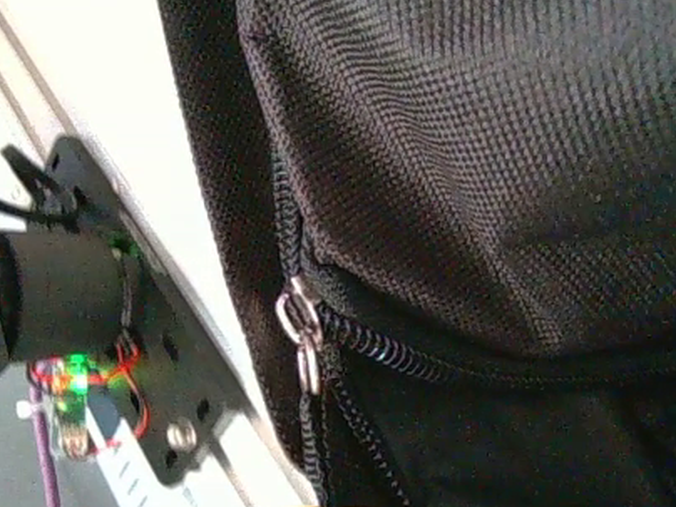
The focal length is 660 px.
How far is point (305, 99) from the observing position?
117 mm

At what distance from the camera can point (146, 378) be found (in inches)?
12.30

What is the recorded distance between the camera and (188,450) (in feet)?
0.95

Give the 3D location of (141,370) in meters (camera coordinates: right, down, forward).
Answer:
(-0.096, 0.057, 0.314)

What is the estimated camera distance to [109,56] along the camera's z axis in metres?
0.35

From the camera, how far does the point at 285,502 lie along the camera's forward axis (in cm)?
25.8

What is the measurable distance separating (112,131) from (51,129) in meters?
0.07

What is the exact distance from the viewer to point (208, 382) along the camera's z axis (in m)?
0.28

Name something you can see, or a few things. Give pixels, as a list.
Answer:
- metal zip puller (297, 323)

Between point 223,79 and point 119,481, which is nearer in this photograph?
point 223,79

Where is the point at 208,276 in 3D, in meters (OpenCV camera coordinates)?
(-0.058, 0.011, 0.293)

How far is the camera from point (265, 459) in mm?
268

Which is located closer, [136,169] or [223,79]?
[223,79]

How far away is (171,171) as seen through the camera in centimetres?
31.3

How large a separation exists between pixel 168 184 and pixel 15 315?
91mm

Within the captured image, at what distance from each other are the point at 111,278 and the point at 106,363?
0.152 ft

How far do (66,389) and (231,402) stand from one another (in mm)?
104
